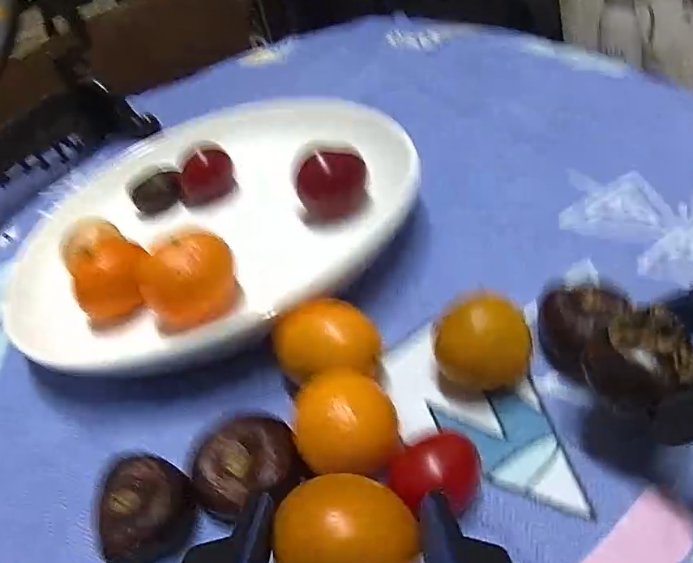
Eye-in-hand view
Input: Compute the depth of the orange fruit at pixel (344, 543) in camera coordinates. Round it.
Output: 10 cm.
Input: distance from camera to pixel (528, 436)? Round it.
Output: 16 cm.
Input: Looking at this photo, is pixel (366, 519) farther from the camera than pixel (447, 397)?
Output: Nope.
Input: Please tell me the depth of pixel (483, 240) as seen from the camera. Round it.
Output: 25 cm.
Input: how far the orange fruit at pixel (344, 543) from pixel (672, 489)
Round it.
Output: 12 cm.
